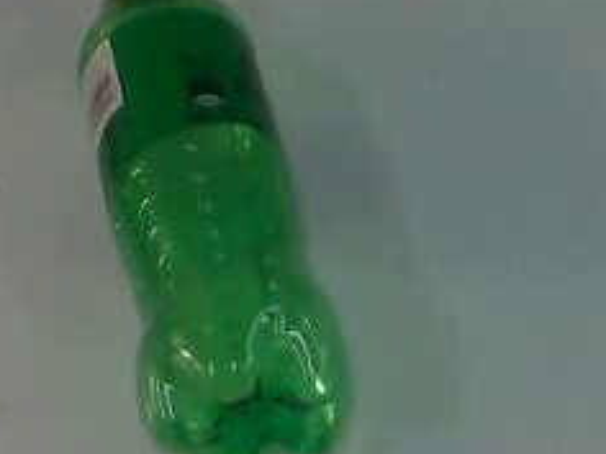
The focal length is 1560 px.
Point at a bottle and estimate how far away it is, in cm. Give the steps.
Location: (242, 362)
Opposite edges: (108, 209), (288, 177)
Apparent size = sqrt((288 - 108)^2 + (209 - 177)^2) = 183 px
Actual size: about 5.5 cm
Distance = focal length * actual size / apparent size = 1560 * 5.5 / 183 = 46.9 cm
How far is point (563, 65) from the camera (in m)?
0.581
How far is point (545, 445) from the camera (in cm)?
47.0
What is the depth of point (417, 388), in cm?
48.6
